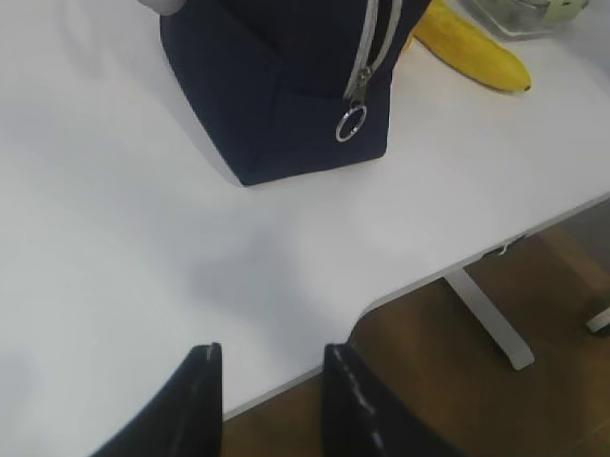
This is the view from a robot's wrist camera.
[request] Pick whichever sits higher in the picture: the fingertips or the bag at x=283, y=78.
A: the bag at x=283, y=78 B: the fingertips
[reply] A
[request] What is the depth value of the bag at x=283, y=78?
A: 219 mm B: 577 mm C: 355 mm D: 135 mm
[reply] C
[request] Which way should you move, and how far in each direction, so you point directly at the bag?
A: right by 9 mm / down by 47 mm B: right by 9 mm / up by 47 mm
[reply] B
